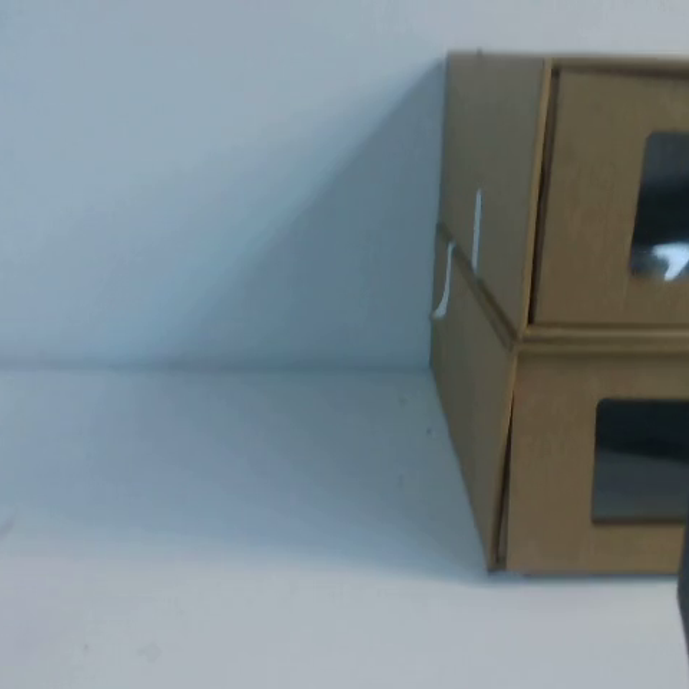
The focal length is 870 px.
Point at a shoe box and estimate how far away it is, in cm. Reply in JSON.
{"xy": [686, 201], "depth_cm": 41.7}
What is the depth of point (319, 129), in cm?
66.9
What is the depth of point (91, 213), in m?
0.676
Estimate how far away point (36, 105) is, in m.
0.643
